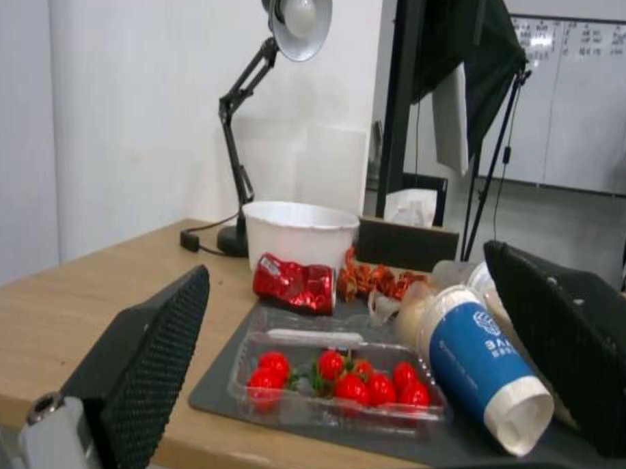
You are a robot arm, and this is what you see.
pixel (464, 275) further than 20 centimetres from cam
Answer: yes
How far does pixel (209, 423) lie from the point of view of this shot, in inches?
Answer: It's 11.1 inches away.
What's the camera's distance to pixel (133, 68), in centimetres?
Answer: It's roughly 89.4 centimetres from the lens.
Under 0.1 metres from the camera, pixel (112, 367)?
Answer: yes
